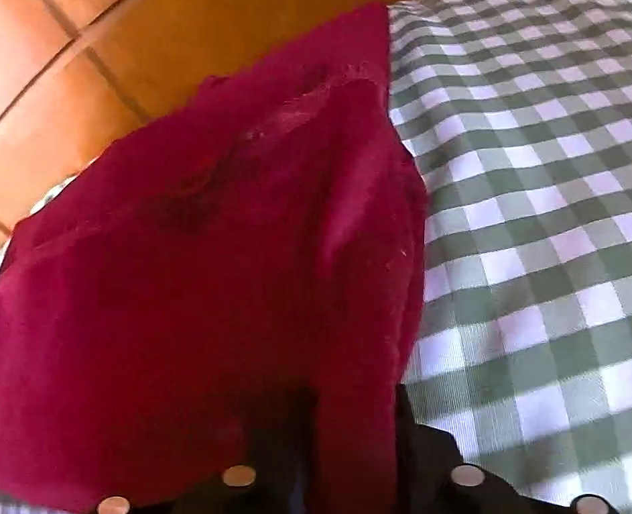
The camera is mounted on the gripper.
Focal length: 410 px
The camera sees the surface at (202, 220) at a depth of 18.1 cm.
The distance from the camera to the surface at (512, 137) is 17.5 cm.
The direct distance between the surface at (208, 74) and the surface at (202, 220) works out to 33.2 cm.
